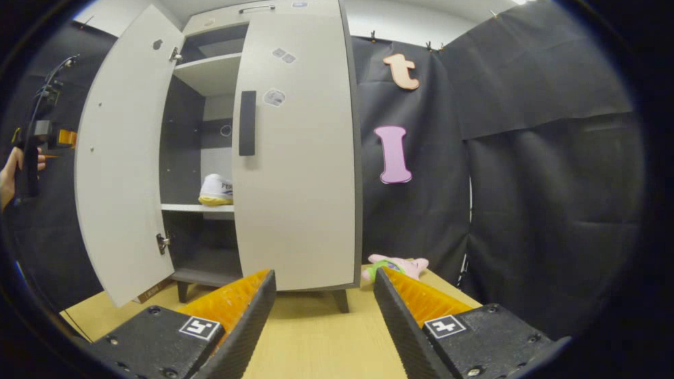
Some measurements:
the shoe cabinet at (209, 74)–the yellow sole at (216, 201) distance (centimeters): 46.5
depth to pixel (306, 69) (centimeters): 43.0
estimated depth of the yellow sole at (216, 201) (centimeters): 43.6
depth at the shoe cabinet at (209, 74) (centimeters): 50.2
d(pixel (316, 129), pixel (346, 129)) (centimeters): 6.8
